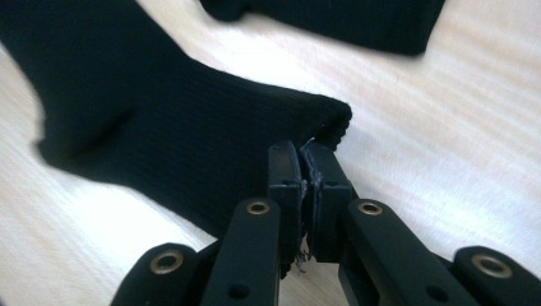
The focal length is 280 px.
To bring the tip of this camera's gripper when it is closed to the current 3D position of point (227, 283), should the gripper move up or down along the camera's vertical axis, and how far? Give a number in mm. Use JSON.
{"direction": "down", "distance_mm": 17}

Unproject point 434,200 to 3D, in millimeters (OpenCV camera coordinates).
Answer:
(73, 21, 122)

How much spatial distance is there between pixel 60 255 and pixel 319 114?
5.25 inches

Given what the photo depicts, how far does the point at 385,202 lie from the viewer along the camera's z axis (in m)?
0.12

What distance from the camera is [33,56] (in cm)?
16.9

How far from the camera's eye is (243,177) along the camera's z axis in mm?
108

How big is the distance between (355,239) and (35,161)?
164 mm

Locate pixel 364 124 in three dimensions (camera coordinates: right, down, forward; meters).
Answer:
(0.047, -0.014, 0.137)

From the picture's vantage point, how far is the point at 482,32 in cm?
15.0

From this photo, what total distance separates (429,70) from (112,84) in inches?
6.69

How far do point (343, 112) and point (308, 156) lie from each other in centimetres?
3.5

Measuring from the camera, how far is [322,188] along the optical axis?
0.08 m

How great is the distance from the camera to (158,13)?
0.18m

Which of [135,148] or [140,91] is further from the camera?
[140,91]

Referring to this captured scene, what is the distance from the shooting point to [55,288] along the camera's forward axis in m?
0.12

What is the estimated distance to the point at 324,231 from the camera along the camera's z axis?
78mm

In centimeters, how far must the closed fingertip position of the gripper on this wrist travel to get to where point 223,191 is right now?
2.8

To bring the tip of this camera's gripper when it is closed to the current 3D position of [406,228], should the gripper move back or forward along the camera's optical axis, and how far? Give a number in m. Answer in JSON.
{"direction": "back", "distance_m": 0.049}

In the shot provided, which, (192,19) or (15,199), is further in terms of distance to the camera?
(192,19)

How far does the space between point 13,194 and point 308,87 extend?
0.526 ft

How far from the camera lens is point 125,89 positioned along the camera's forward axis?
0.15 metres

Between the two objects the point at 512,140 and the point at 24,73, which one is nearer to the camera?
the point at 512,140

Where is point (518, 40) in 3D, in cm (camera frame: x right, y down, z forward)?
(13.2, -6.0, 14.7)

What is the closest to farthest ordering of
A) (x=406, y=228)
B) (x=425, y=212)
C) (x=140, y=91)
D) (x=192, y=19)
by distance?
(x=406, y=228), (x=425, y=212), (x=140, y=91), (x=192, y=19)

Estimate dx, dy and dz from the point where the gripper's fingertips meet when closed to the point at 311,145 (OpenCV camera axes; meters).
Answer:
(0.007, -0.009, -0.009)

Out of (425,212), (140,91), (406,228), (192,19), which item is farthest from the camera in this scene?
(192,19)
